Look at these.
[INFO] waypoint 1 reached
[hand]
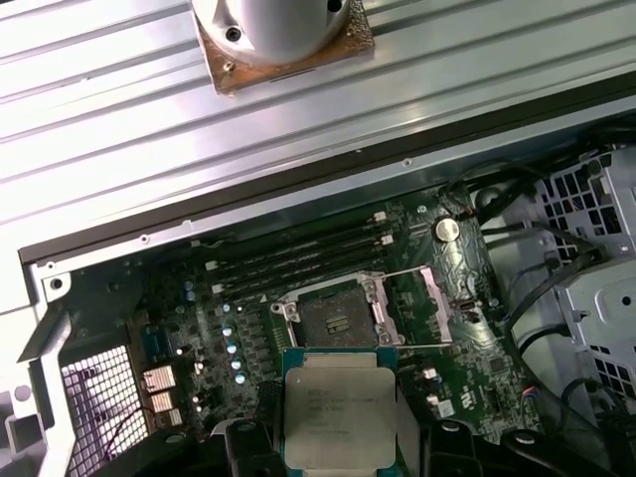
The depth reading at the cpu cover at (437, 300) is 0.339 m.
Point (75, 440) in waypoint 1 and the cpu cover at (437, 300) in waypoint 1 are 0.273 m apart.
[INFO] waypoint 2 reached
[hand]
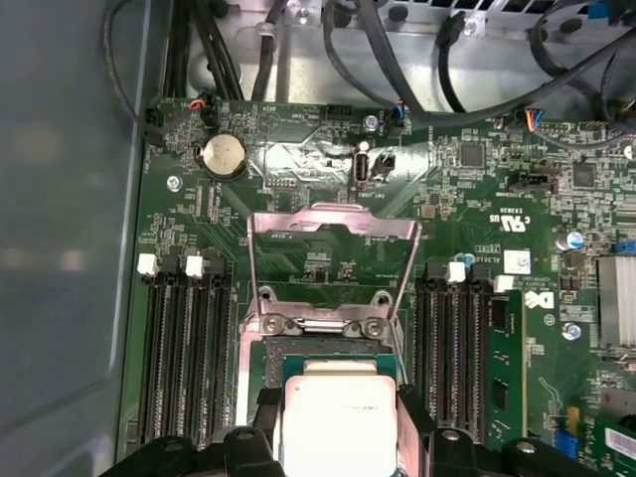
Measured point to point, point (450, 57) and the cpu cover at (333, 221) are 0.143 m apart.
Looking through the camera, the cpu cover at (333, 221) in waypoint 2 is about 0.137 m away.
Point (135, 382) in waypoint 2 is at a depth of 0.177 m.
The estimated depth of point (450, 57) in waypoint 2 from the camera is 0.218 m.
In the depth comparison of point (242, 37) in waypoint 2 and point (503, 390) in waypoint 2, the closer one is point (503, 390) in waypoint 2.
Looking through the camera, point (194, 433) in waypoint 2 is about 0.175 m away.
